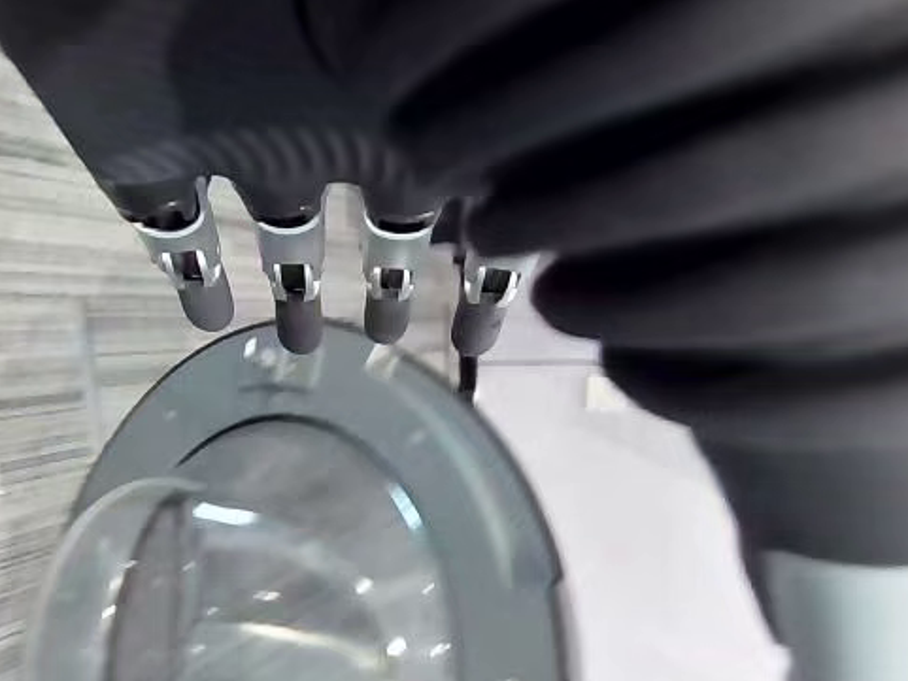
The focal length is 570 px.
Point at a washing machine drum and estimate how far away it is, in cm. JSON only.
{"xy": [299, 631], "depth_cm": 30.4}
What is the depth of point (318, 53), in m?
0.070
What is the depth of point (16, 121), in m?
0.584
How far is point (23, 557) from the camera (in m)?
0.637
